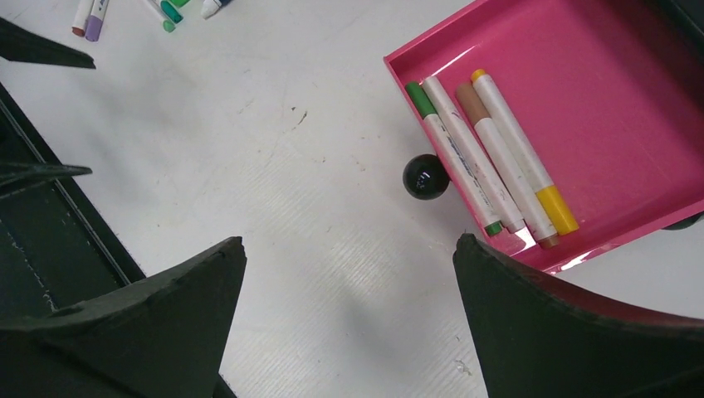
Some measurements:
Prompt: To crop the yellow cap at (549, 195) out of this picture while leaving the black knob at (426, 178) in, which edge, left or right, should the crop come from?
(A) right
(B) left
Response: (A) right

Prompt: If the yellow cap at (549, 195) should be pushed toward the black knob, do the fingers go on its right or left side in the camera image?
(A) right
(B) left
Response: (A) right

